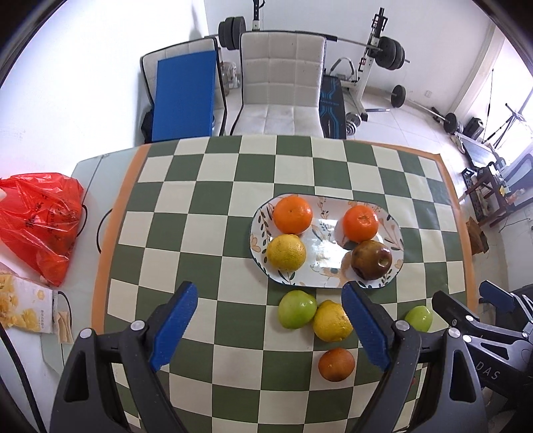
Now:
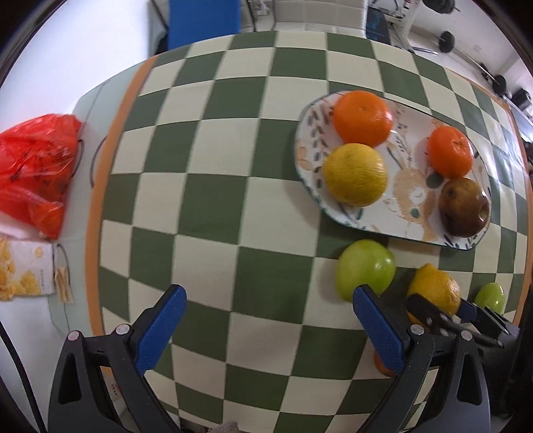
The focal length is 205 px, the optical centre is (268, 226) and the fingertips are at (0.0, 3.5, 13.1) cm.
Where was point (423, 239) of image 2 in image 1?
[338, 286]
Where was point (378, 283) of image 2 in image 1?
[304, 315]
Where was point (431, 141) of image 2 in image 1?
[344, 219]
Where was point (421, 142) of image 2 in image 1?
[339, 220]
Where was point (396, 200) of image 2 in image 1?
[319, 264]
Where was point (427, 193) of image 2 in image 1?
[345, 254]
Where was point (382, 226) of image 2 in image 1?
[307, 282]
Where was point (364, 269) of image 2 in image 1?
[294, 308]
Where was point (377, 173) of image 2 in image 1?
[296, 252]
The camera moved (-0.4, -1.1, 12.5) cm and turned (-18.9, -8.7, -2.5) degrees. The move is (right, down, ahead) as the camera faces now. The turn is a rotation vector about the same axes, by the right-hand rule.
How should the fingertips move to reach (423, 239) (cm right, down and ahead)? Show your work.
In image 1: (338, 286)
Lens distortion: too large to triangulate
Estimated depth ≈ 16.0 cm
Right of the camera ≈ 15.4 cm
Down from the camera ≈ 1.3 cm
Offset = (right, down, depth) - fingertips = (15.4, 1.3, 16.0) - (0.0, 3.5, 13.1) = (15.4, -2.2, 2.9) cm
If I closed now, would that point be between the fingertips? no
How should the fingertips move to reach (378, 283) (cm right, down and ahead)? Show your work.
In image 1: (304, 315)
Lens distortion: too large to triangulate
Estimated depth ≈ 14.8 cm
Right of the camera ≈ 9.2 cm
Down from the camera ≈ 4.8 cm
Offset = (right, down, depth) - fingertips = (9.2, 4.8, 14.8) - (0.0, 3.5, 13.1) = (9.2, 1.3, 1.7) cm
If I closed now, would that point be between the fingertips? no
